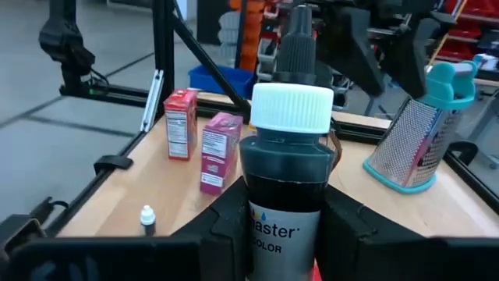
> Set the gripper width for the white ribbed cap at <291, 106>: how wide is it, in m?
0.014 meters
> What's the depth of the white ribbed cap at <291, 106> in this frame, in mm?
74 millimeters
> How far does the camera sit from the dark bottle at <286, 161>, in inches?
2.9 inches
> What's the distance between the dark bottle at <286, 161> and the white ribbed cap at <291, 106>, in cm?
1.6 centimeters
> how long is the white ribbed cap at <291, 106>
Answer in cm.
2.5 centimeters
